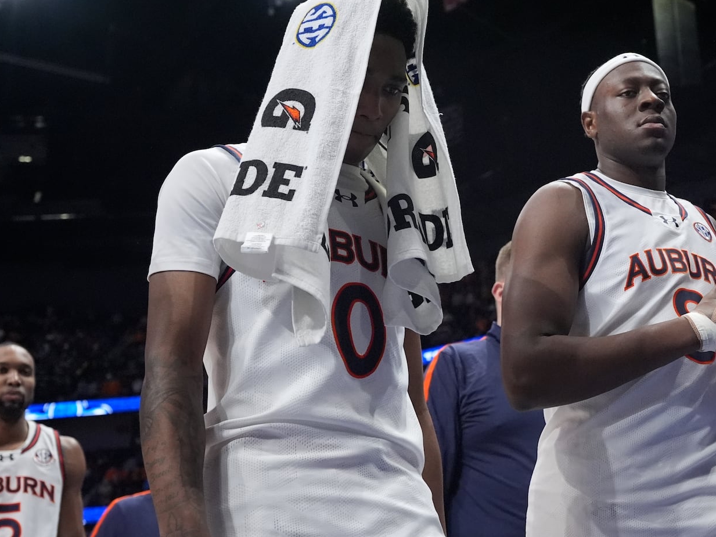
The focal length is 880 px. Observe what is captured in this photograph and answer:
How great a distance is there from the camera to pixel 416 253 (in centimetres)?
158

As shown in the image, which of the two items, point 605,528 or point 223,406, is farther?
point 605,528

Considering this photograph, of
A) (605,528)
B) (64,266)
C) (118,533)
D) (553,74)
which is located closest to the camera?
(605,528)

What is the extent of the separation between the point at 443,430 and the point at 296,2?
15.2 metres

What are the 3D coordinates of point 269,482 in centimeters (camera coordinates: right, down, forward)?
(-14, 34, 139)

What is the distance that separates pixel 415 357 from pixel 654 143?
3.14 feet

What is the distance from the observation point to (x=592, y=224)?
7.09ft

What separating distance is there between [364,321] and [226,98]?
1950 cm

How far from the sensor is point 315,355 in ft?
4.87

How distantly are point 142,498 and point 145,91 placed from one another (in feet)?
59.6

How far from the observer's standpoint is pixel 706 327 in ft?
6.13

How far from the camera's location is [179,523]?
1.28 metres

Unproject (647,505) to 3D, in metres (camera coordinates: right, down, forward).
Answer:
(0.63, 0.52, 1.92)

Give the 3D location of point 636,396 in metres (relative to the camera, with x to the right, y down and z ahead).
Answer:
(0.64, 0.29, 2.02)

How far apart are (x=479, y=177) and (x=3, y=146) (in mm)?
11809

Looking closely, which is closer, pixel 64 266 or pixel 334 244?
pixel 334 244

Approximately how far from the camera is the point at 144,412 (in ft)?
4.58

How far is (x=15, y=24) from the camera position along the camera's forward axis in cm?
1814

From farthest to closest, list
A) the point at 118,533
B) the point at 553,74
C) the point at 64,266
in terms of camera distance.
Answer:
the point at 64,266 > the point at 553,74 > the point at 118,533

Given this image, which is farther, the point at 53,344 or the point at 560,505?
the point at 53,344

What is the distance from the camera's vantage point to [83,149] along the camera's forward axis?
22053 mm

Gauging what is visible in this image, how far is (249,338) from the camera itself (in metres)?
1.49

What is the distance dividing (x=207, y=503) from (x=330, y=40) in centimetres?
83
